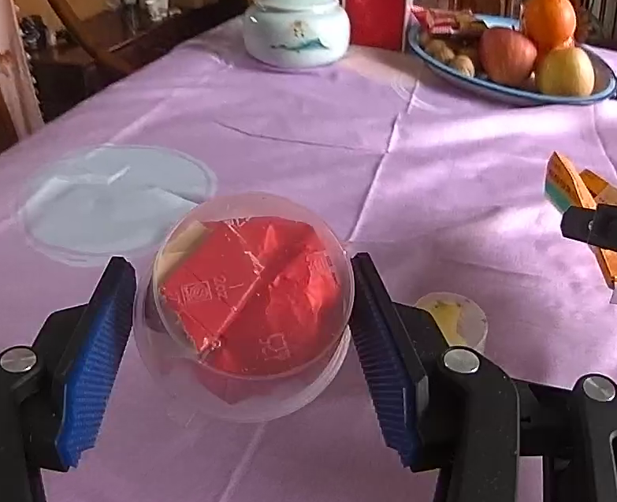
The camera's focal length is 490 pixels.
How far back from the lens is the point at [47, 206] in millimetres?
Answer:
approx. 335 mm
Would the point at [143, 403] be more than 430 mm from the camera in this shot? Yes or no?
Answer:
no
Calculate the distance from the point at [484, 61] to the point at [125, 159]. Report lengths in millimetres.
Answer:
approx. 439 mm
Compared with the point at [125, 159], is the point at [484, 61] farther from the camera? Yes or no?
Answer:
yes
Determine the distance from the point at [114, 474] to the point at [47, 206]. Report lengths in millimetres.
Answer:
approx. 229 mm
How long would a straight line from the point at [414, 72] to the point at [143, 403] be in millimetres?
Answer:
approx. 511 mm
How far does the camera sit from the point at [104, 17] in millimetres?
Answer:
approx. 1974 mm
